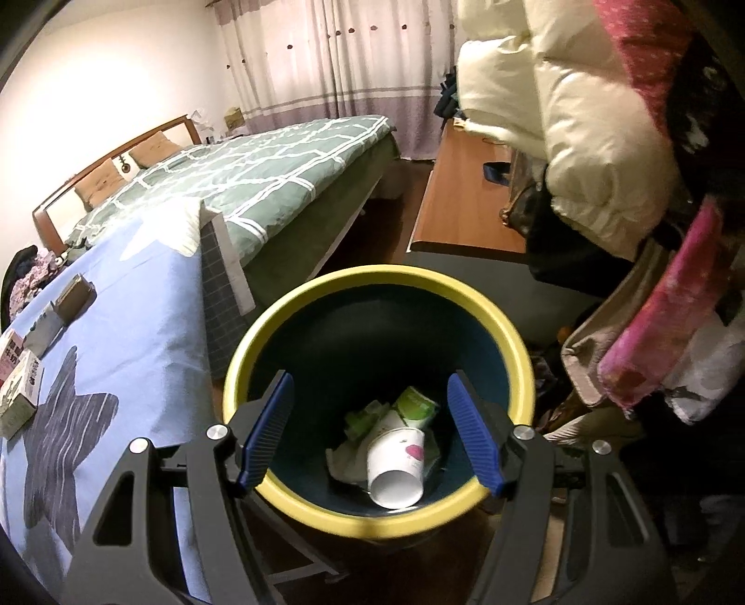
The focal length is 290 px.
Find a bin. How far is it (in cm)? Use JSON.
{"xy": [373, 284], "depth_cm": 28.7}
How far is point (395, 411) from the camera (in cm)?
34.3
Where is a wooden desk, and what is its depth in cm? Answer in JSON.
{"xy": [466, 196], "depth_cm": 67.3}
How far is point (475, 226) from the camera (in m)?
0.56
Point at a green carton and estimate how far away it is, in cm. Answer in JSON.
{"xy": [417, 405], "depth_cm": 33.1}
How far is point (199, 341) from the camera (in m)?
0.21
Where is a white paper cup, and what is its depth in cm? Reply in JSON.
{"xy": [396, 466], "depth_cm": 25.2}
